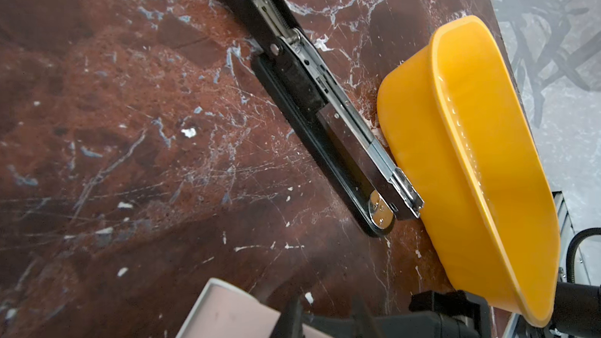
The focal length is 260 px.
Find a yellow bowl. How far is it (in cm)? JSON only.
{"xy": [468, 129], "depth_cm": 31.3}
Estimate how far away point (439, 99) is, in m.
0.17
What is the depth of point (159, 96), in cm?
12.9
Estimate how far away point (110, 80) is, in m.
0.12
